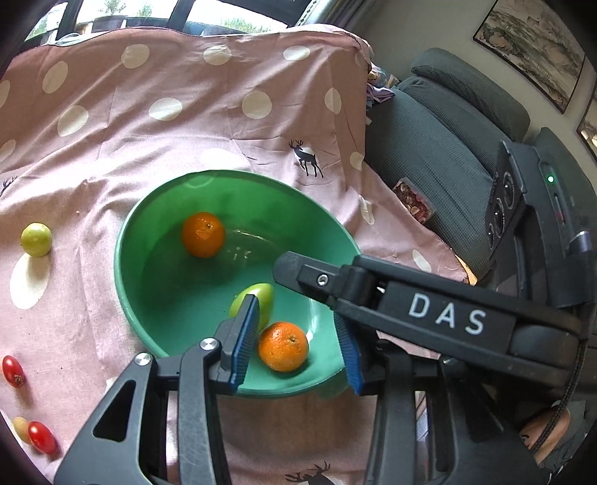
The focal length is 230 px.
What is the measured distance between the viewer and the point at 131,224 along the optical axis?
0.13 meters

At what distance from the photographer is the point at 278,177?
1.305 ft

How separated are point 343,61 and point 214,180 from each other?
508 mm

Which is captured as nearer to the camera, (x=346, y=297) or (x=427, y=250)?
(x=346, y=297)

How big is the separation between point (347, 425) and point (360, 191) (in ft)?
1.61

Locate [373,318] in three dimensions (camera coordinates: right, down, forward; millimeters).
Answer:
(19, 19, 54)

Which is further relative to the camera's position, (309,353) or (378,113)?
(378,113)

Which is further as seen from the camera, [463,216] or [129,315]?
[463,216]

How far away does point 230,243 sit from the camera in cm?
24.6

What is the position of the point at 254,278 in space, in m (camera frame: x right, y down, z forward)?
(-0.048, 0.036, 0.235)

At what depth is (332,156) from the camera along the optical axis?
1.650 ft

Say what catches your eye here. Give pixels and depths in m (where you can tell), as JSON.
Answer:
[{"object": "green bowl", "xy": [119, 257], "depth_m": 0.108}, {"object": "grey sofa", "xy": [448, 168], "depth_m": 0.541}, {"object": "small green fruit", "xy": [36, 238]}, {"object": "green oval fruit", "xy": [265, 298], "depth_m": 0.153}, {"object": "snack packet", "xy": [414, 203], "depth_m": 0.519}]

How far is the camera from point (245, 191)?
23.6 centimetres

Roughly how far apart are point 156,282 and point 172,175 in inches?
6.88

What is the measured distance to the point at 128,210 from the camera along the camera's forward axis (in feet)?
0.61

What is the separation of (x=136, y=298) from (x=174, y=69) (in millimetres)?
485

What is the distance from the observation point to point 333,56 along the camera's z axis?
0.43 metres

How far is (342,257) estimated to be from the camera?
0.744 feet
